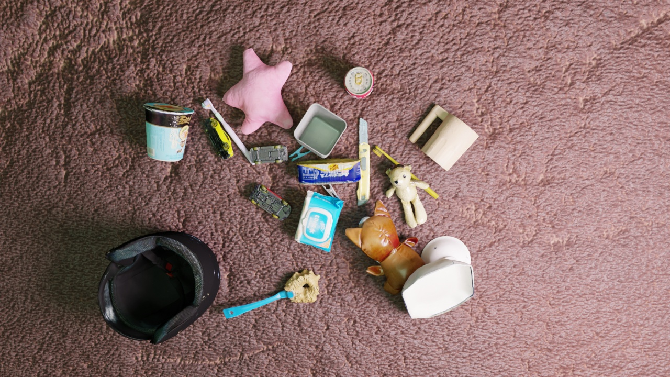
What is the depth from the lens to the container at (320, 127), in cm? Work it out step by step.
Edge pixels: (331, 112), (307, 149)
Real size across the line of sight ~ 10.0 cm
Apparent size = sqrt((331 - 307)**2 + (149 - 112)**2) = 44 px
Focal length ~ 480 px
Depth = focal length * real size / apparent size = 480 * 10.0 / 44 = 109.1 cm
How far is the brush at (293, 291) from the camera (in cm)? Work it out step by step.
Edge pixels: (222, 310), (319, 291)
Real size across the line of sight ~ 24.0 cm
Apparent size = sqrt((319 - 222)**2 + (310 - 291)**2) = 99 px
Depth = focal length * real size / apparent size = 480 * 24.0 / 99 = 116.4 cm
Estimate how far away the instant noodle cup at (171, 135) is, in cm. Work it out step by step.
Edge pixels: (168, 103), (168, 161)
Real size across the line of sight ~ 13.5 cm
Apparent size = 161 - 103 = 58 px
Depth = focal length * real size / apparent size = 480 * 13.5 / 58 = 111.7 cm
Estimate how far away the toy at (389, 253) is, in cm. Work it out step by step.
Edge pixels: (346, 228), (403, 286)
Real size across the line of sight ~ 18.8 cm
Apparent size = sqrt((403 - 346)**2 + (286 - 228)**2) = 81 px
Depth = focal length * real size / apparent size = 480 * 18.8 / 81 = 111.4 cm
